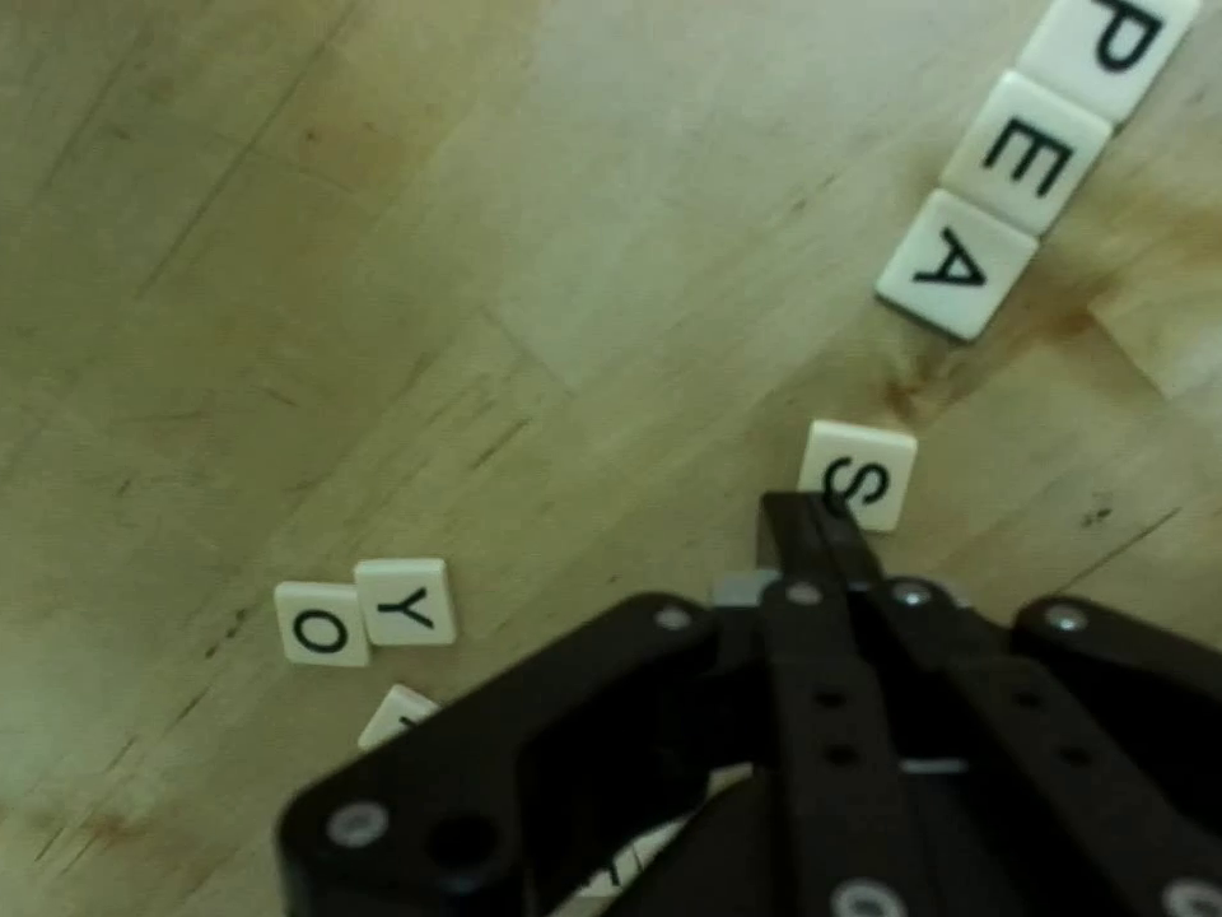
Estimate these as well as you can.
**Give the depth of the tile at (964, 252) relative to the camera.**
15.0 centimetres

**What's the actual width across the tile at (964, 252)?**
1.9 centimetres

